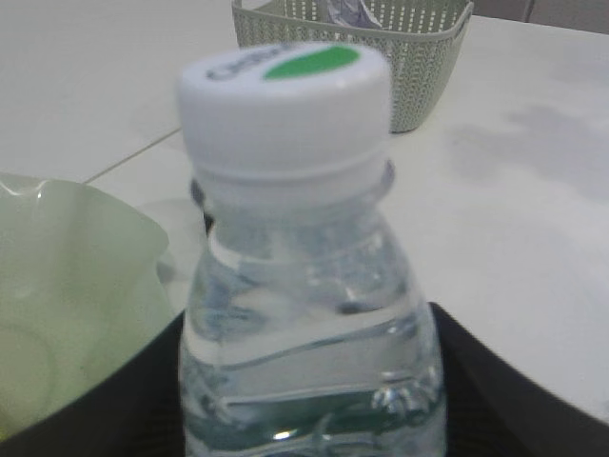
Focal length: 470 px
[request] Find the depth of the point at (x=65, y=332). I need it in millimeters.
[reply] 244 millimeters
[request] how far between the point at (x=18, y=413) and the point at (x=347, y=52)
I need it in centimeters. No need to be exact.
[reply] 35 centimeters
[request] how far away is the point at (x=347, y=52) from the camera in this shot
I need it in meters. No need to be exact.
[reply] 0.41 meters
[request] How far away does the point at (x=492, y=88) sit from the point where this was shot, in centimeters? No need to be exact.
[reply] 52 centimeters
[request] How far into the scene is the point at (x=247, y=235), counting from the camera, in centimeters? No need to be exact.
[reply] 32 centimeters
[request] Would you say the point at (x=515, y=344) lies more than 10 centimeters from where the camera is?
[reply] Yes
